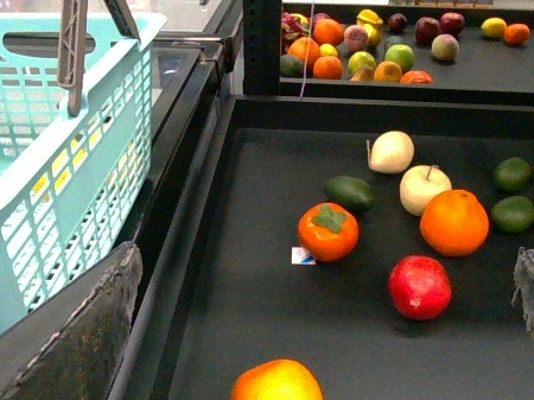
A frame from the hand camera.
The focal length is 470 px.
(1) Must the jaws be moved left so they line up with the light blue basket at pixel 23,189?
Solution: Yes
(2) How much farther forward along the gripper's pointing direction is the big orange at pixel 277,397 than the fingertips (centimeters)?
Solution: 19.0 cm
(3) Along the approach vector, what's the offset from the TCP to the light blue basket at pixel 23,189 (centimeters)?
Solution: 12.7 cm
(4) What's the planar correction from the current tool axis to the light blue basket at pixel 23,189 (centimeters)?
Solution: 14.5 cm left and 6.6 cm down
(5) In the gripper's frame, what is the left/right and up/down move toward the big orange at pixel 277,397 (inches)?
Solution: 0.6 in left and 13.2 in down
